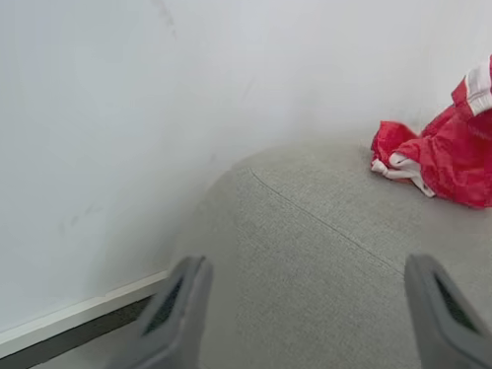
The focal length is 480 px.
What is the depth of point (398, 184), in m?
0.511
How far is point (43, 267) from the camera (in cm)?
53.2
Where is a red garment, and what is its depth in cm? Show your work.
Position in the image: (462, 147)
Opposite edges: (430, 196), (477, 68)
Apparent size = sqrt((477 - 430)^2 + (196 - 68)^2) = 136 px
Real size: about 13.2 cm
Distance from the camera = focal length * real size / apparent size = 480 * 13.2 / 136 = 46.6 cm
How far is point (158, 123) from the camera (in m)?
0.554
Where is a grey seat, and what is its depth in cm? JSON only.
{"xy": [361, 355], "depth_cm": 42.1}
